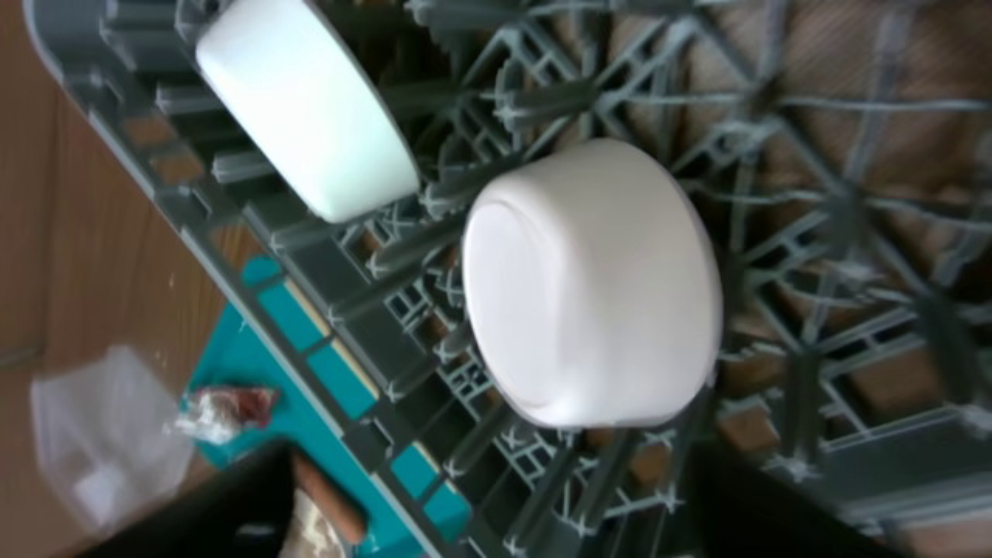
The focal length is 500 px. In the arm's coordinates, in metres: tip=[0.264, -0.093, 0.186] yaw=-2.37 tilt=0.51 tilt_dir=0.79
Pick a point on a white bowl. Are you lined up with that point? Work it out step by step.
White bowl: pixel (594, 295)
Spot straight below the gripper: (625, 282)
Gap right in the image ≈ -0.008 m
Gap up in the image ≈ -0.004 m
Image right, in the arm's axes = (cos(yaw), sin(yaw)) = (cos(-2.37), sin(-2.37)) = (-0.717, -0.697)
Image up, in the arm's axes = (-sin(yaw), cos(yaw)) = (0.697, -0.717)
Move = gap right * image right + gap up * image up = -0.008 * (-0.717, -0.697) + (-0.004) * (0.697, -0.717) = (0.003, 0.008) m
New position = tip + move = (0.264, -0.093) + (0.003, 0.008) = (0.267, -0.085) m
Length of the move = sqrt(0.003^2 + 0.008^2) = 0.009 m
Lined up (within 0.02 m)? 0.009 < 0.02, so yes
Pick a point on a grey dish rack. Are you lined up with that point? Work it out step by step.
Grey dish rack: pixel (569, 70)
Spot straight below the gripper: (625, 282)
Gap right in the image ≈ -0.058 m
Gap up in the image ≈ 0.059 m
Image right, in the arm's axes = (cos(yaw), sin(yaw)) = (cos(-2.37), sin(-2.37)) = (-0.717, -0.697)
Image up, in the arm's axes = (-sin(yaw), cos(yaw)) = (0.697, -0.717)
Move = gap right * image right + gap up * image up = -0.058 * (-0.717, -0.697) + 0.059 * (0.697, -0.717) = (0.083, -0.002) m
New position = tip + move = (0.264, -0.093) + (0.083, -0.002) = (0.347, -0.095) m
Length of the move = sqrt(0.083^2 + (-0.002)^2) = 0.083 m
Lined up (within 0.02 m)? 0.083 >= 0.02, so no
